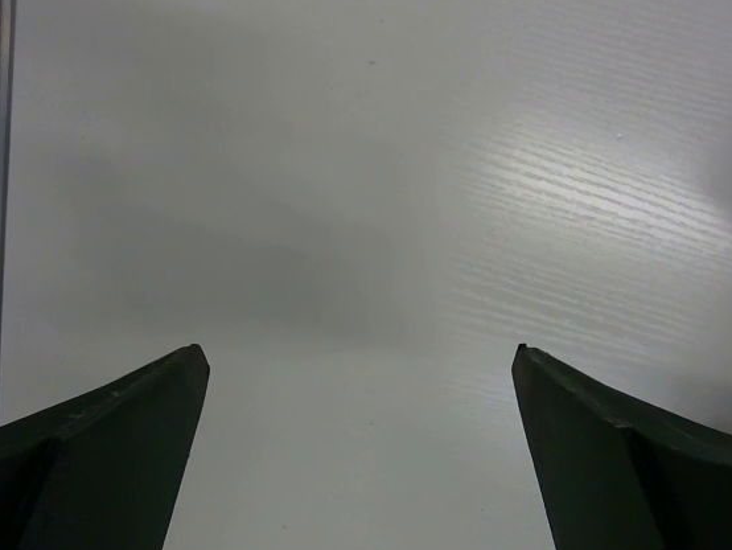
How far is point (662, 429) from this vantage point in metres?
0.08

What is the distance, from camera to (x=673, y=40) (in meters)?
0.22

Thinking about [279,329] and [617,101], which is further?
[279,329]

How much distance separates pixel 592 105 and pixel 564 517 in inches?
7.50

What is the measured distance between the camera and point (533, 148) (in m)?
0.24

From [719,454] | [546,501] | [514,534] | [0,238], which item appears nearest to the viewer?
[719,454]

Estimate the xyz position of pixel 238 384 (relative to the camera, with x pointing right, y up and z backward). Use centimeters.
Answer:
(-6.8, -5.9, -27.8)

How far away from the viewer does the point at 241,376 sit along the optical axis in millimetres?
276

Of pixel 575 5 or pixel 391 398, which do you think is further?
pixel 391 398

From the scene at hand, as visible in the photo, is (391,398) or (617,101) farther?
(391,398)

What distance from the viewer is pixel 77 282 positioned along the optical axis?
0.879 feet

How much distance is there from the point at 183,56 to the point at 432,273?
15.3 cm

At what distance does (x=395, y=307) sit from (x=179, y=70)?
0.492 ft

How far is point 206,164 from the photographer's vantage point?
0.819 feet

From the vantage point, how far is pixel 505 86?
233mm

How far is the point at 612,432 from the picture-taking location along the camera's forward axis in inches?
3.27

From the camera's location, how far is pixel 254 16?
232 mm

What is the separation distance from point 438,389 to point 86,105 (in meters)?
0.22

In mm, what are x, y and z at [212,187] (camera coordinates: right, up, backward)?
(-74, 42, -252)

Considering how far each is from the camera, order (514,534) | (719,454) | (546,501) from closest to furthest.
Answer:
1. (719,454)
2. (546,501)
3. (514,534)

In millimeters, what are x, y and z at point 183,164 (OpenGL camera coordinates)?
(-87, 52, -250)

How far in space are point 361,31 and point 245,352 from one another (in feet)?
0.54

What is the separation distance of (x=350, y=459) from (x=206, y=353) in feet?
0.32
